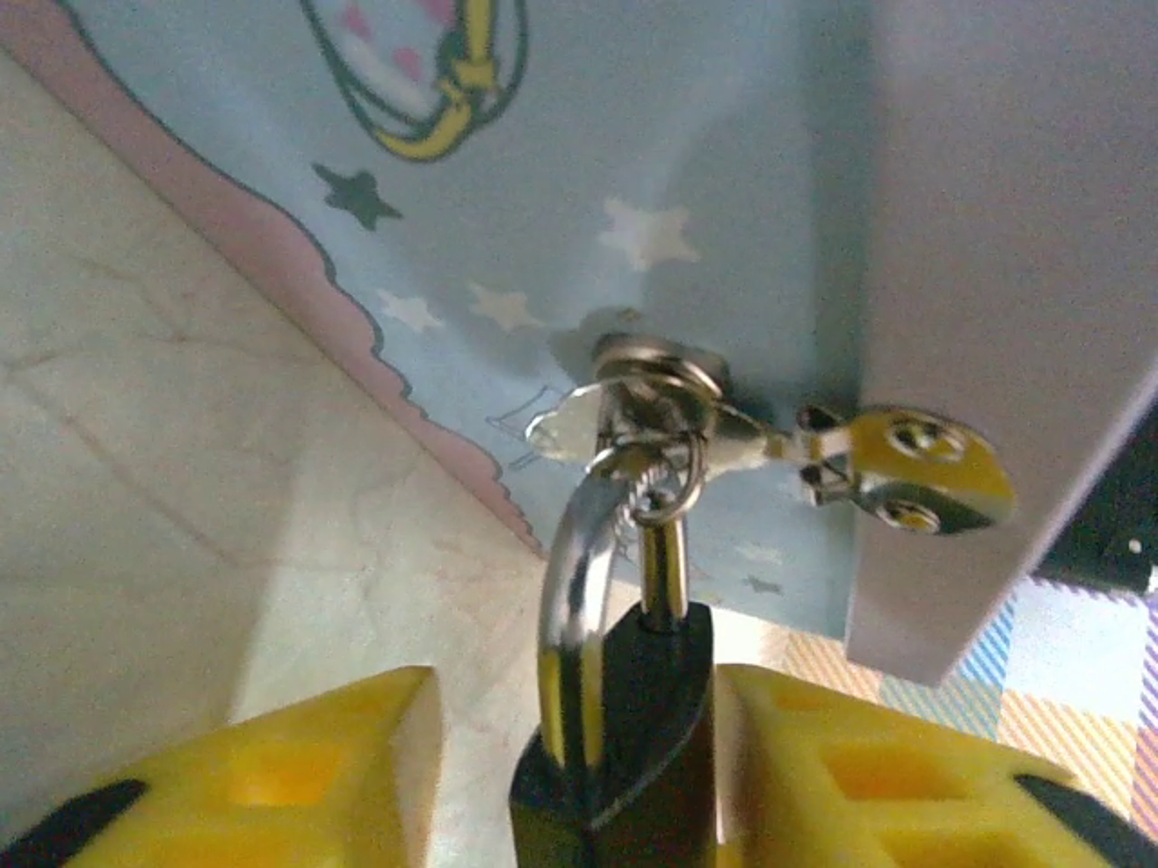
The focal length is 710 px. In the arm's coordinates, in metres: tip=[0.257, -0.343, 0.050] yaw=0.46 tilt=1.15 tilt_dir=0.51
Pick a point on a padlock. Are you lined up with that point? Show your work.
Padlock: at (616, 769)
Spot straight below the gripper: (395, 646)
Gap right in the image ≈ -0.015 m (measured parallel to the ground, though from here the point appears right of the landing spot)
Gap up in the image ≈ 0.008 m (measured parallel to the ground, though from here the point appears below the landing spot)
Image right, in the arm's axes = (cos(yaw), sin(yaw)) = (cos(0.46), sin(0.46)) = (0.896, 0.444)
Image up, in the arm's axes = (-sin(yaw), cos(yaw)) = (-0.444, 0.896)
Move = gap right × image right + gap up × image up = -0.015 × (0.896, 0.444) + 0.008 × (-0.444, 0.896) = (-0.017, 0.001) m
Goal = tip + move = (0.257, -0.343) + (-0.017, 0.001) = (0.240, -0.342) m
Length of the move = √((-0.017)² + 0.001²) = 0.017 m
Lined up (within 0.02 m)? 0.017 < 0.02, so yes
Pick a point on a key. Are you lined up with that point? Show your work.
Key: at (565, 425)
Spot straight below the gripper: (395, 646)
Gap right in the image ≈ -0.001 m
Gap up in the image ≈ 0.040 m
Image right, in the arm's axes = (cos(yaw), sin(yaw)) = (cos(0.46), sin(0.46)) = (0.896, 0.444)
Image up, in the arm's axes = (-sin(yaw), cos(yaw)) = (-0.444, 0.896)
Move = gap right × image right + gap up × image up = -0.001 × (0.896, 0.444) + 0.040 × (-0.444, 0.896) = (-0.019, 0.035) m
Goal = tip + move = (0.257, -0.343) + (-0.019, 0.035) = (0.238, -0.308) m
Length of the move = √((-0.019)² + 0.035²) = 0.040 m
Lined up (within 0.02 m)? 0.040 ≥ 0.02, so no
